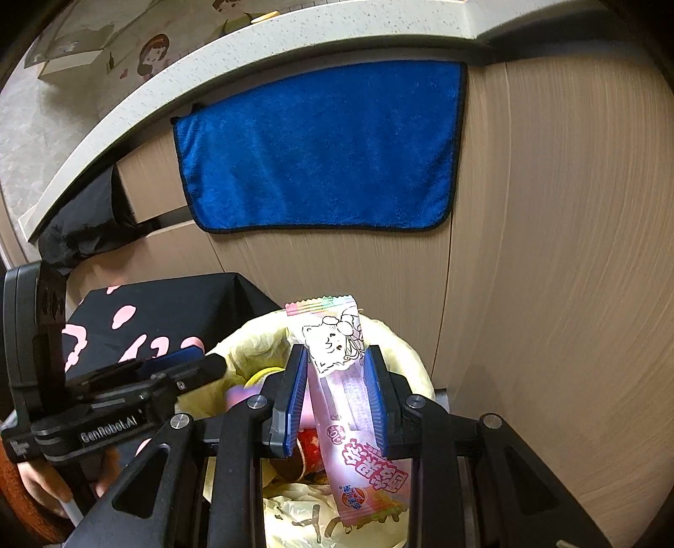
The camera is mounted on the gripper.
When you look at this photo, can you tell me which of the two, the cartoon at x=341, y=380 or the pale yellow bag at x=405, y=350, is positioned farther away from the camera that took it?
pale yellow bag

Let me know the depth of the blue towel at x=320, y=148. (in cm)
27.4

How far off is the blue towel at x=320, y=148 from the cartoon at x=341, y=380 (cm)?
26.0

Which lies at a shorter distance from the camera: the spot at pixel x=143, y=431 or the spot at pixel x=385, y=88?
spot at pixel x=143, y=431

